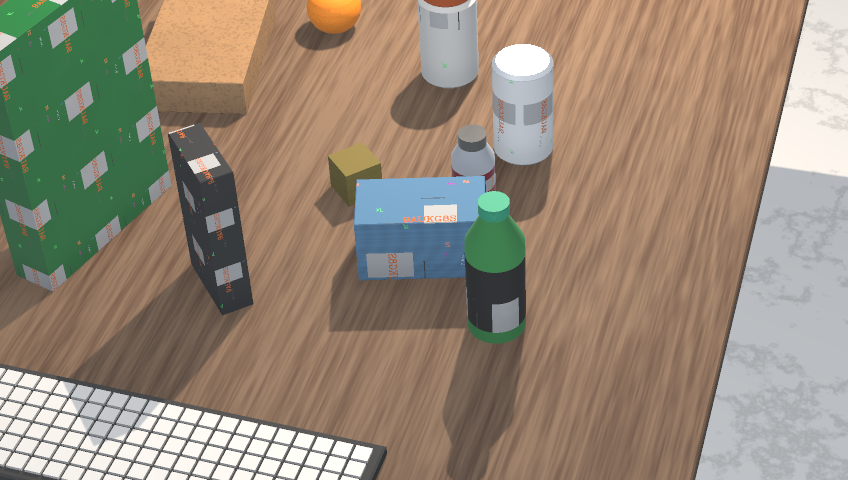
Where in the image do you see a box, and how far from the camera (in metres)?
[414, 226], 1.744 metres

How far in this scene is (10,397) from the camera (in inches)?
65.73

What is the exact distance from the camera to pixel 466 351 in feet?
5.616

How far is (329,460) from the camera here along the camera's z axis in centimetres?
159.2

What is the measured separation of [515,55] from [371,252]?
0.913 feet

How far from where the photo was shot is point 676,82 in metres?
2.023

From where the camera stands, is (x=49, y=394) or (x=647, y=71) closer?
(x=49, y=394)

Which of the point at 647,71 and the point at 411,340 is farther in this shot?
the point at 647,71

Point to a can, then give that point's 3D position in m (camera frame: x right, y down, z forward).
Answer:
(522, 104), at (0.105, -0.145, 1.861)

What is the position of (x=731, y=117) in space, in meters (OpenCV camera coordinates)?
(0.347, -0.138, 1.969)

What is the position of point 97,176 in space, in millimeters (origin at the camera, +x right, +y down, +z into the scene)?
(-337, -66, 1802)

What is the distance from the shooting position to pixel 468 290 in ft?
5.558

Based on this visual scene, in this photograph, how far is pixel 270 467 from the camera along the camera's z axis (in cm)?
158.9

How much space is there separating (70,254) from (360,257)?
11.95 inches

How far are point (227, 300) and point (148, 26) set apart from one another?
53.7cm

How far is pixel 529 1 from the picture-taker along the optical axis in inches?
85.06

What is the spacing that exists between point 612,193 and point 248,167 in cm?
40.5

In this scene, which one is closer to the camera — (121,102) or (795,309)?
(121,102)

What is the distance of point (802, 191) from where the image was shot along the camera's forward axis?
9.155 ft
